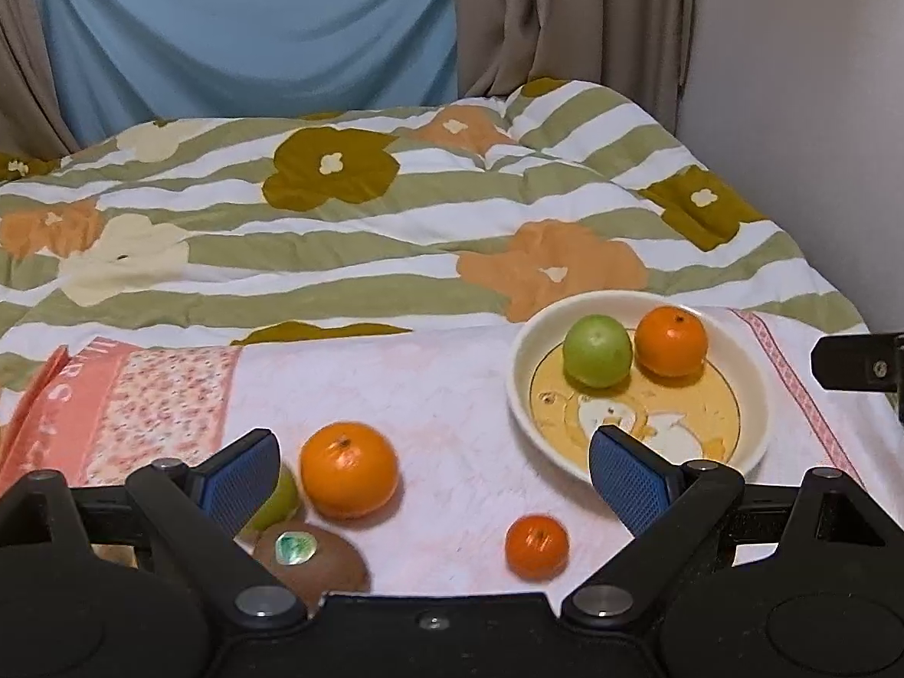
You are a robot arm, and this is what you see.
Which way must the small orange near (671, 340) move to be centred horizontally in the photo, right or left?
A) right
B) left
B
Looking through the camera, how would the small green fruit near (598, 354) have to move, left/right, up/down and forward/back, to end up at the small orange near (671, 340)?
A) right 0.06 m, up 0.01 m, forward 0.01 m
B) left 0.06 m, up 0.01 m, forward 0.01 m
A
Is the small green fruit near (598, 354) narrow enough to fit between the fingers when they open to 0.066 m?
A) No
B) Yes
B
